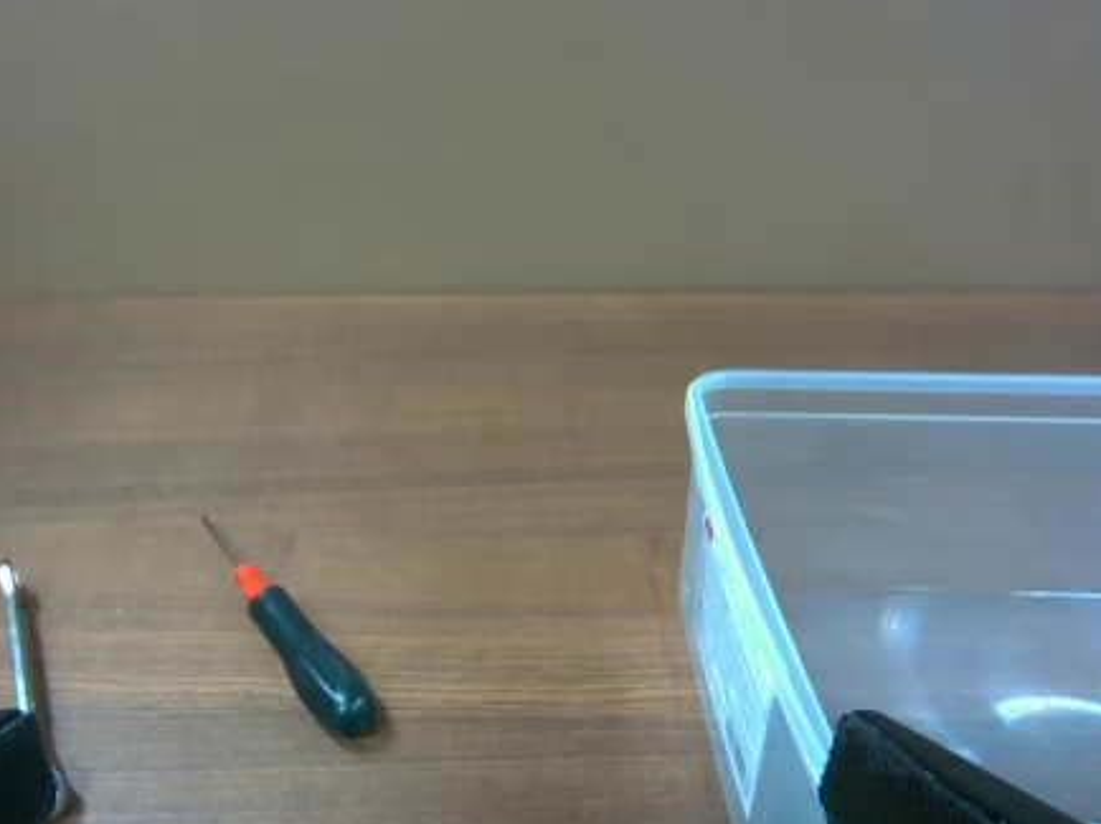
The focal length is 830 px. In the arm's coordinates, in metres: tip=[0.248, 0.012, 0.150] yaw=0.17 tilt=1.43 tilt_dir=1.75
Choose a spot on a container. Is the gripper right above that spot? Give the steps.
Container: at (967, 533)
Spot straight below the gripper: below the picture
Gap right in the picture ≈ 0.208 m
Gap up in the picture ≈ 0.196 m
Picture right, in the arm's axes = (cos(yaw), sin(yaw)) = (cos(0.17), sin(0.17)) = (0.986, 0.169)
Picture up, in the arm's axes = (-sin(yaw), cos(yaw)) = (-0.169, 0.986)
Move = gap right × picture right + gap up × picture up = 0.208 × (0.986, 0.169) + 0.196 × (-0.169, 0.986) = (0.172, 0.228) m
New position = tip + move = (0.248, 0.012) + (0.172, 0.228) = (0.420, 0.240) m
Length of the move = √(0.172² + 0.228²) = 0.286 m
Lined up (within 0.02 m)? 0.286 ≥ 0.02, so no
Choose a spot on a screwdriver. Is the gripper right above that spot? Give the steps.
Screwdriver: at (331, 685)
Spot straight below the gripper: below the picture
Gap right in the picture ≈ -0.041 m
Gap up in the picture ≈ 0.137 m
Picture right, in the arm's axes = (cos(yaw), sin(yaw)) = (cos(0.17), sin(0.17)) = (0.986, 0.169)
Picture up, in the arm's axes = (-sin(yaw), cos(yaw)) = (-0.169, 0.986)
Move = gap right × picture right + gap up × picture up = -0.041 × (0.986, 0.169) + 0.137 × (-0.169, 0.986) = (-0.064, 0.128) m
New position = tip + move = (0.248, 0.012) + (-0.064, 0.128) = (0.184, 0.140) m
Length of the move = √((-0.064)² + 0.128²) = 0.143 m
Lined up (within 0.02 m)? 0.143 ≥ 0.02, so no
